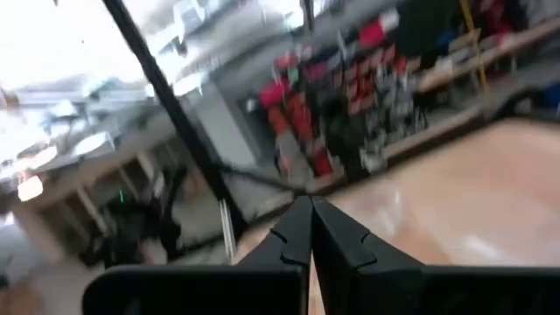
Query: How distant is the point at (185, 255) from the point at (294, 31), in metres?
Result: 3.32 meters
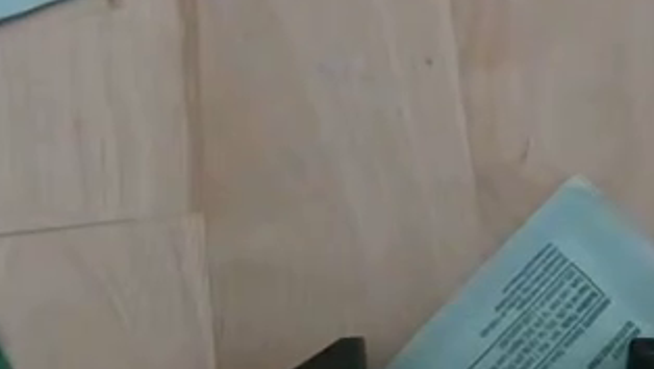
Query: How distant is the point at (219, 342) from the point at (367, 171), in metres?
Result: 0.04 meters
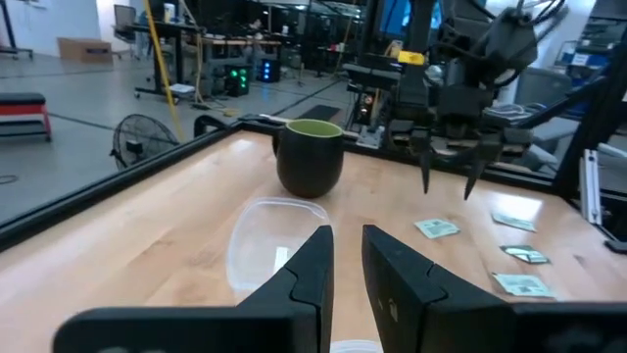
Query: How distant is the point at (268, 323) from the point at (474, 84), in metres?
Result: 0.46 meters
